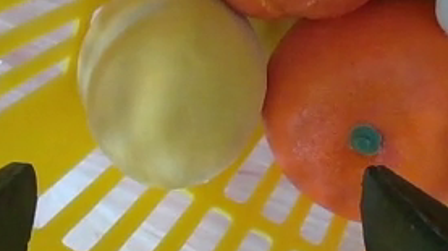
I need to know whether the pale yellow fruit at <172, 80> is too wide for fingers that open to 3.6 cm. Is it? Yes or no?
yes
In the photo, is the pale yellow fruit at <172, 80> right or left of the orange at <382, 104>?
left
